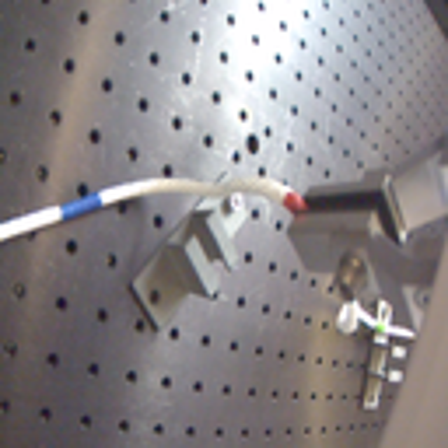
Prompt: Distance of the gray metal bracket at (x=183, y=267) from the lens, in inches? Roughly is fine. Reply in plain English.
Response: About 9 inches from the camera.

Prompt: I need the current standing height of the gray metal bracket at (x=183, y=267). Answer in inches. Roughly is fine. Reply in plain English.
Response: It stands 1 inch high.

